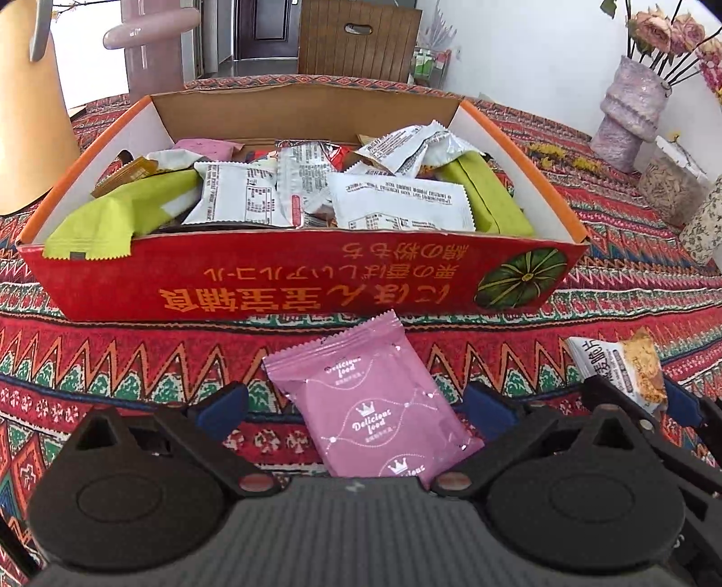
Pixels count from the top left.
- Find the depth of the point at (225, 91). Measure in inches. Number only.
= 10.3
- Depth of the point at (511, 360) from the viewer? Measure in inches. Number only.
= 7.4
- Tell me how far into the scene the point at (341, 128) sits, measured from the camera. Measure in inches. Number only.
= 12.3
